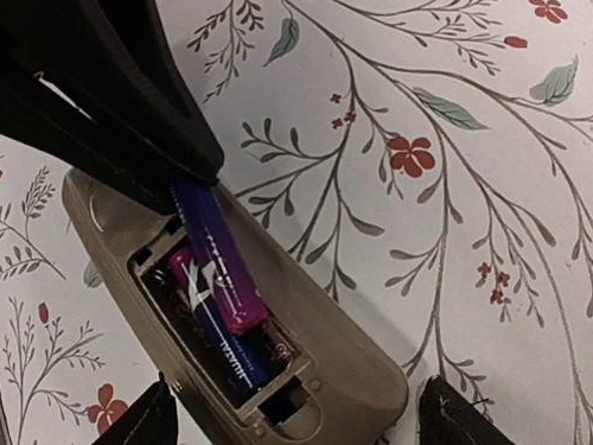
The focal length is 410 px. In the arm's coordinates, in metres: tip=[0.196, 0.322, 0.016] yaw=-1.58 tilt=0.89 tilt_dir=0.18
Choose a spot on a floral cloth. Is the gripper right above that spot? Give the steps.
Floral cloth: at (429, 88)
Going straight down, the gripper lands at: (296, 400)
Gap right in the picture ≈ 0.048 m
Gap up in the picture ≈ 0.096 m
Picture right, in the arm's axes = (cos(yaw), sin(yaw)) = (cos(-1.58), sin(-1.58)) = (-0.009, -1.000)
Picture up, in the arm's axes = (-sin(yaw), cos(yaw)) = (1.000, -0.009)
Move = gap right × picture right + gap up × picture up = 0.048 × (-0.009, -1.000) + 0.096 × (1.000, -0.009) = (0.096, -0.049) m
Target = tip + move = (0.196, 0.322) + (0.096, -0.049) = (0.292, 0.273) m
Length of the move = √(0.096² + (-0.049)²) = 0.108 m
Lined up (within 0.02 m)? 0.108 ≥ 0.02, so no
